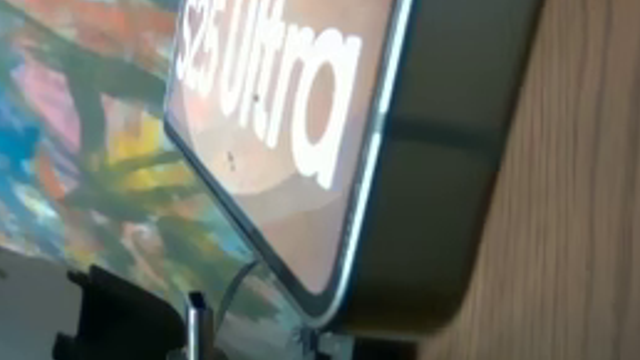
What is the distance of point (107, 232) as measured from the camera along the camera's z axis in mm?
1461

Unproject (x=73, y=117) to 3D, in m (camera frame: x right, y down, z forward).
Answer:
(-0.379, -0.096, 1.195)

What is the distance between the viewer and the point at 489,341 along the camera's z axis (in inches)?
14.60

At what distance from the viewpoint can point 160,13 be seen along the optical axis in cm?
99.2

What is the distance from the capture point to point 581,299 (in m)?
0.34

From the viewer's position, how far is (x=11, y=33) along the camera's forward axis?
3.500 feet

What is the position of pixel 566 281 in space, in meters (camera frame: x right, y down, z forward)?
(0.098, 0.042, 0.349)

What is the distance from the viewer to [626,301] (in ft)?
1.04

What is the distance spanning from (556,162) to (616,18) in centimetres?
7.3

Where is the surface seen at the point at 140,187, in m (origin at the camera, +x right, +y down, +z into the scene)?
(-0.301, 0.012, 1.314)

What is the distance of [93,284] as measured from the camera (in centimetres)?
34.0

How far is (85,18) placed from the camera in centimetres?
102.1

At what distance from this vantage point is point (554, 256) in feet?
1.19
